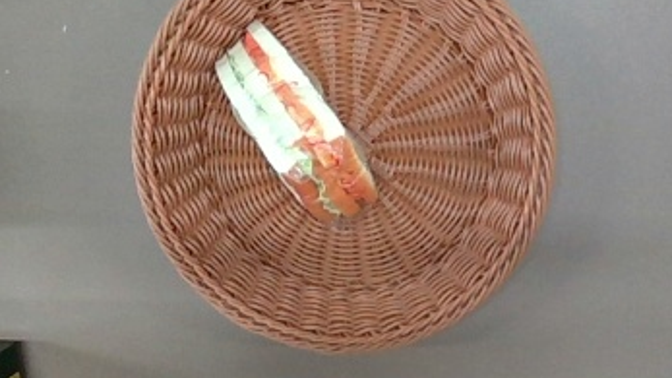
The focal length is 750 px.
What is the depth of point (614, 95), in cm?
55.9
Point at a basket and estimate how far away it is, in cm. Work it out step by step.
Pixel: (461, 210)
Endpoints: (132, 139), (554, 139)
Apparent size = 554 - 132 = 422 px
Actual size ≈ 29.1 cm
Depth = focal length · actual size / apparent size = 750 · 29.1 / 422 = 51.7 cm
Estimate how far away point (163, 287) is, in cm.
60.5
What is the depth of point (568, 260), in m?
0.59
